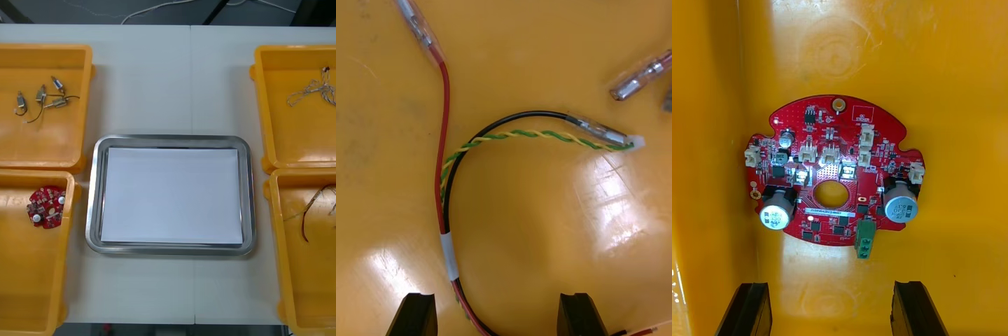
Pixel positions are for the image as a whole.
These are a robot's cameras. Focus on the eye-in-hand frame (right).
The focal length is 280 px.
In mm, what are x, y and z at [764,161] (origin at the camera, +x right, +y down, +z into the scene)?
(-39, -3, 141)

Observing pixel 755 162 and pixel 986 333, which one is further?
pixel 986 333

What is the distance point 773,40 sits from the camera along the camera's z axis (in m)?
0.131

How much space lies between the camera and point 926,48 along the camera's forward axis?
0.129 metres

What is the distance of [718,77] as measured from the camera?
4.68 inches

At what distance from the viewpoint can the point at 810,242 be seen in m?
0.167

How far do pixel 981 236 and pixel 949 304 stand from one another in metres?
0.054

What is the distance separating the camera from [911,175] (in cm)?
13.6

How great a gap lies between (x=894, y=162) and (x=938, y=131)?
0.029 metres

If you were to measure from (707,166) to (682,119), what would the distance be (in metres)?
0.024

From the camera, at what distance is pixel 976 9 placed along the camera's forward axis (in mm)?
123

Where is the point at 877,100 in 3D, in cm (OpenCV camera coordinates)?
(1.9, -3.4, 13.9)

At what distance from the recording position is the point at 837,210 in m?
0.155

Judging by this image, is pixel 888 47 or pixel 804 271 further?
pixel 804 271

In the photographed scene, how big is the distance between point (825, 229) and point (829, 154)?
53mm

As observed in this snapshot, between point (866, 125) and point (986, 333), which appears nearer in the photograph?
point (866, 125)

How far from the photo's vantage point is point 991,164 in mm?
148
